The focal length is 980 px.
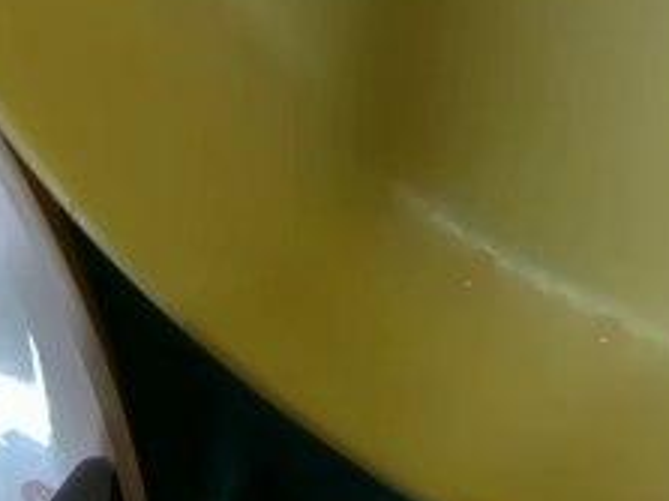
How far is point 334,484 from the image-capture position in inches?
4.06

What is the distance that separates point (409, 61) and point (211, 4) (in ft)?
0.062

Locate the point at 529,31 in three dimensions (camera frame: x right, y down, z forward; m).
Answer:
(0.017, -0.019, 0.088)

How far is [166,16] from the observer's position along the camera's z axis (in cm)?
8.6

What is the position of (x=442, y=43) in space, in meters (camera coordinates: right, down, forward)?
(0.009, -0.019, 0.089)

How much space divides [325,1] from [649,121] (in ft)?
0.099

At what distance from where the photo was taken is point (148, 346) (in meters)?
0.101

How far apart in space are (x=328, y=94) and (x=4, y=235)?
3.5cm

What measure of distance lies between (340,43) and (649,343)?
0.130 feet

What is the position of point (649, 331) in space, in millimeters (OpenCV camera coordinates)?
(28, 7, 96)

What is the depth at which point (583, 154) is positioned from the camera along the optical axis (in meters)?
0.091

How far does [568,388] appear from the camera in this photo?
94mm

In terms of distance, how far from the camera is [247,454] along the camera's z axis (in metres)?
0.103

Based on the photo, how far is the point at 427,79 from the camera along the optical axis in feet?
0.296

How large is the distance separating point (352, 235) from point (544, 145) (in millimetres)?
19

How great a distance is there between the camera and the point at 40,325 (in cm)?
9.8

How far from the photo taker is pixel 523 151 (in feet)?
0.301

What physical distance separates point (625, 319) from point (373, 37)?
0.115ft
